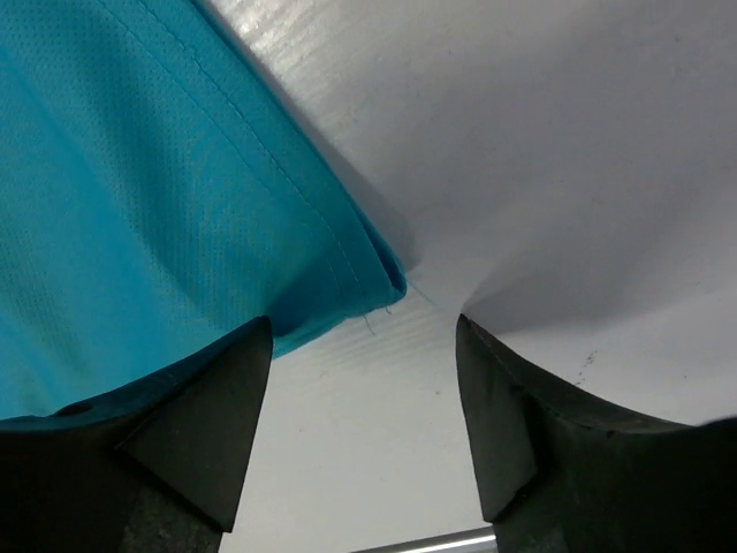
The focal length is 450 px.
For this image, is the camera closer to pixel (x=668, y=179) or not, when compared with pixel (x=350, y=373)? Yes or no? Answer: Yes
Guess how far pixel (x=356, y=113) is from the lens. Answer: 11.6 centimeters
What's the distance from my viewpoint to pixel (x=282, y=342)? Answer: 16.3 centimeters
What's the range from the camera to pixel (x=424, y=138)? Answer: 11.7 centimeters
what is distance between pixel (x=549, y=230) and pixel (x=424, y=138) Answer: 4.3 centimeters
